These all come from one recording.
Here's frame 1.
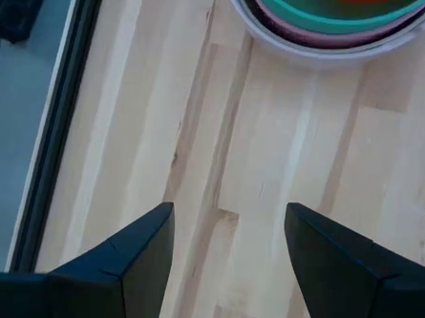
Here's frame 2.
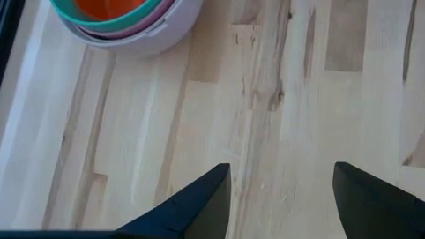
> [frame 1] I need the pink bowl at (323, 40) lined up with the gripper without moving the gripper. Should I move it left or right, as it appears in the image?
Left
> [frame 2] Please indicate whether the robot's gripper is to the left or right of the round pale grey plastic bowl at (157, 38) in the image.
Right
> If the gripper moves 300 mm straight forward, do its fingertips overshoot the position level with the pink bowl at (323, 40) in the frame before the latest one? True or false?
True
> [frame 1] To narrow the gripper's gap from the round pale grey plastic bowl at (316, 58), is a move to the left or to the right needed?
Right
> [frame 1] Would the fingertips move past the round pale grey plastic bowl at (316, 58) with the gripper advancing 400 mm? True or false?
True
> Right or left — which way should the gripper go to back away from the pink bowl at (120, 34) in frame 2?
Right
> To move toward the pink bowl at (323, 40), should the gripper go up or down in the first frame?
Up
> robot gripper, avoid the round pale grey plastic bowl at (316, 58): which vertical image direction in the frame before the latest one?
Down
